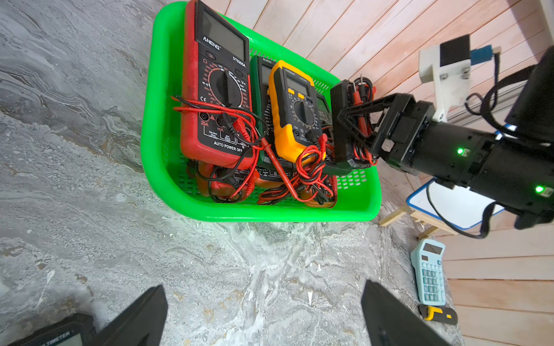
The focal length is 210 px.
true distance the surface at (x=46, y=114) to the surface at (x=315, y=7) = 47.2cm.
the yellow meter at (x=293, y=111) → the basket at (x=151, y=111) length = 15.6cm.
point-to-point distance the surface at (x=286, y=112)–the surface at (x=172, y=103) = 13.1cm.
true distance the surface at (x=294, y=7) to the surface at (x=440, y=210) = 52.5cm.
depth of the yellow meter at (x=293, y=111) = 26.0cm.
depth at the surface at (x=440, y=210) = 50.0cm.
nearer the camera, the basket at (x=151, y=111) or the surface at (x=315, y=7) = The basket at (x=151, y=111).
